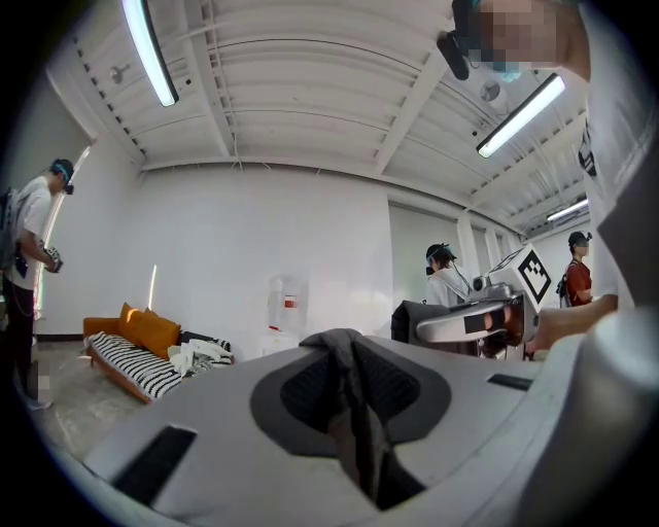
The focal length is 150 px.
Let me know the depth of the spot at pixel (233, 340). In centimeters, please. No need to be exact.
I'd estimate 121 cm.
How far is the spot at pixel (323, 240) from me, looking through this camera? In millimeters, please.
Approximately 1653 mm.
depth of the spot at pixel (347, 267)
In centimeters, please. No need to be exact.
Depth: 163 cm.
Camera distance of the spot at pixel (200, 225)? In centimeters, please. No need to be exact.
142 cm.
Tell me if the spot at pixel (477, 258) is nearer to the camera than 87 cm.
No.
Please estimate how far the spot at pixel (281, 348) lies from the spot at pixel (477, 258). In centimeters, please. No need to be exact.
That's roughly 313 cm.
